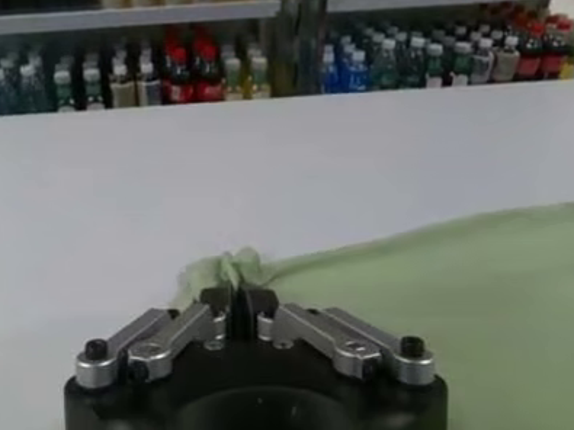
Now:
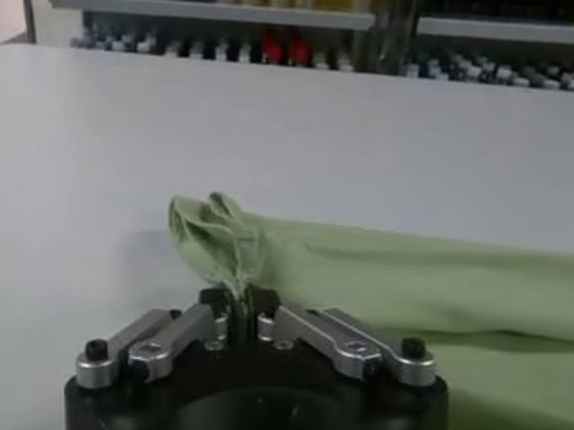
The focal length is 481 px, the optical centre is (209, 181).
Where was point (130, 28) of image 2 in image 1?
[8, 49]
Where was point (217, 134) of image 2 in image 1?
[120, 264]
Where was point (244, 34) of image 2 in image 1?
[142, 35]
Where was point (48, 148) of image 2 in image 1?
out of view
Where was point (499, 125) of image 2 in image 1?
[495, 154]
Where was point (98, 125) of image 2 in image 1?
out of view
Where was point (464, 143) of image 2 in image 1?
[469, 198]
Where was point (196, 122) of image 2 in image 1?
[86, 244]
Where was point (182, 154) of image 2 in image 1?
[65, 331]
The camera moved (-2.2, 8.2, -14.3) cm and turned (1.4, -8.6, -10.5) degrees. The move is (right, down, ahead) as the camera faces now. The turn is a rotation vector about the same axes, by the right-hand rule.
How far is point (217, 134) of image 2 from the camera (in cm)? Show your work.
Match in image 1: (120, 264)
Lens distortion: small
Without the rotation = (120, 264) rotated by (-1.4, 8.6, 10.5) degrees = (178, 264)
Disparity in y = 264 - 134 = 130 px
Pixels from centre = 264 - 181 = 83 px
Depth = (focal length × move down - pixels from centre × move ahead) / disparity = (481 × 8.2 - 83 × (-14.3)) / 130 = (3944.2 - (-1186.9)) / 130 = 5131.1 / 130 = 39.5 cm
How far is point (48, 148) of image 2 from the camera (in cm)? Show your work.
Match in image 1: out of view, so can't triangulate
Depth by eye ≈ 35.4 cm
